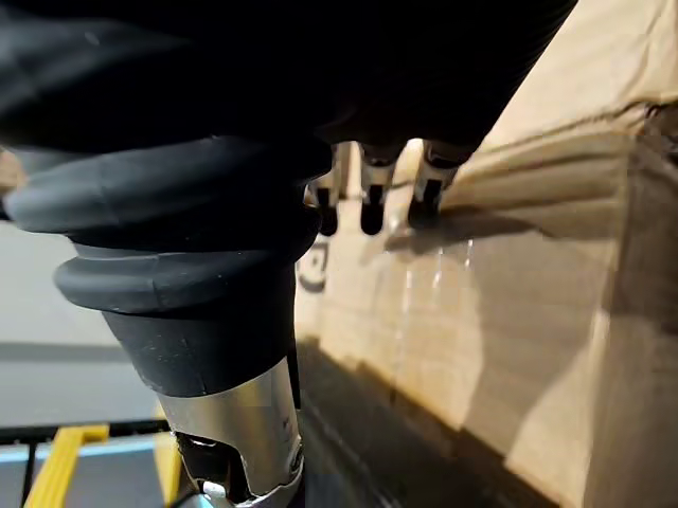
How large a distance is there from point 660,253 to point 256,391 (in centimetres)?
11.0

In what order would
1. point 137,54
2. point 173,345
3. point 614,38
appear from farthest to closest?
point 614,38 → point 173,345 → point 137,54

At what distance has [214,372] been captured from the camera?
0.223ft

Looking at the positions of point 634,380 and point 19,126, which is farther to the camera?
point 634,380

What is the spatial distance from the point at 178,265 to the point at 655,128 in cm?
11.8

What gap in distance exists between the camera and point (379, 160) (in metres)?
0.104

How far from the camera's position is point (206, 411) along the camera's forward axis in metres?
0.074

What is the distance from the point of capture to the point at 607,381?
0.084 meters

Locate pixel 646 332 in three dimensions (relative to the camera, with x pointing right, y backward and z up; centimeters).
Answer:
(8.3, -8.4, -1.7)

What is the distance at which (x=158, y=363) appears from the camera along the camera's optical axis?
0.213ft

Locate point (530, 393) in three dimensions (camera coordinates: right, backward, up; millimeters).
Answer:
(59, -96, -38)

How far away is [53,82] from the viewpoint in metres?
0.037

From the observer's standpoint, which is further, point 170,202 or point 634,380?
point 634,380

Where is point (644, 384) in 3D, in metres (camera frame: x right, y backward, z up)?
(0.082, -0.083, -0.031)

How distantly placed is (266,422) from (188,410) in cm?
2.0

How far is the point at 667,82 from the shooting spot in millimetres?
80

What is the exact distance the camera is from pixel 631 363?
8.3cm

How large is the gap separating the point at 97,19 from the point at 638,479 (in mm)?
141

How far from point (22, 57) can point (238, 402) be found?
0.228ft

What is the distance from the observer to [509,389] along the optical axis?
4.01 inches

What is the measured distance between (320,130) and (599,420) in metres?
0.101

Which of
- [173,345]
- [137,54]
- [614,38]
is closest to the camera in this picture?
[137,54]

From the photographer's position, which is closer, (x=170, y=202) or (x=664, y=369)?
(x=170, y=202)
